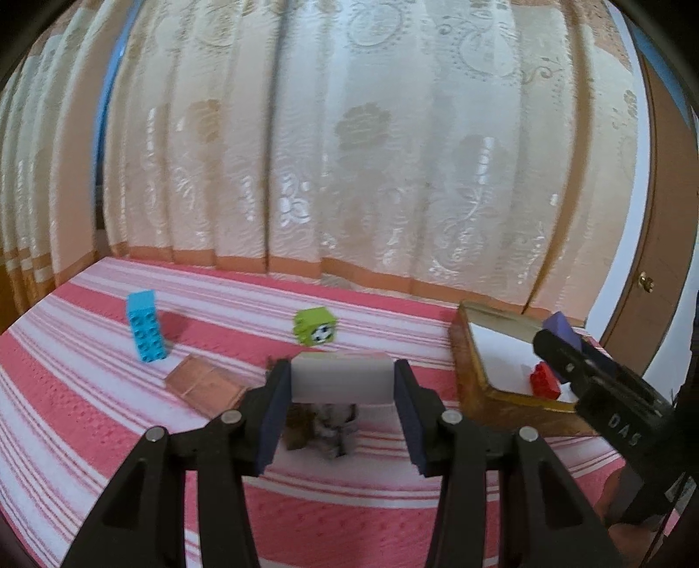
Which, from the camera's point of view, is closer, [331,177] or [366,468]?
[366,468]

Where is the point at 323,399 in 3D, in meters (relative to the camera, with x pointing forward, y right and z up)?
(0.115, -0.008, -0.046)

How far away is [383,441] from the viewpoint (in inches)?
7.93

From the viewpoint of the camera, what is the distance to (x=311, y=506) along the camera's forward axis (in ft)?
0.464

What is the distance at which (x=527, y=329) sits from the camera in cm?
36.3

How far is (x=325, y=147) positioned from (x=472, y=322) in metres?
0.359

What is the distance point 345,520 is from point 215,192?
0.445 m

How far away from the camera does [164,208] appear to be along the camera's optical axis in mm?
377

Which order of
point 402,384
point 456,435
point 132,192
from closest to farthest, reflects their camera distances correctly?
point 456,435
point 402,384
point 132,192

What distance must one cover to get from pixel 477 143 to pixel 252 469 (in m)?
0.453

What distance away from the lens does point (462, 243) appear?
405 mm

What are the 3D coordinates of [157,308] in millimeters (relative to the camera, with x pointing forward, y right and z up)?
(303, -254, -13)

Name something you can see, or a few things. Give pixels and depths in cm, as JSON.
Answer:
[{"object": "green cube", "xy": [316, 327], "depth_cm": 29.4}, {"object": "pale block", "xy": [341, 378], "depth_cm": 11.2}, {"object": "blue brick", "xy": [145, 327], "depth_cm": 20.6}]

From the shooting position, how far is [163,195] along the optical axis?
364 millimetres

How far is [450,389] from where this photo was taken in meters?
0.268

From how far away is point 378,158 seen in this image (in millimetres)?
349

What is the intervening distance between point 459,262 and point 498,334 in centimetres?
13.9

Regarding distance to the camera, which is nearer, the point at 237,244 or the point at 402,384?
the point at 402,384
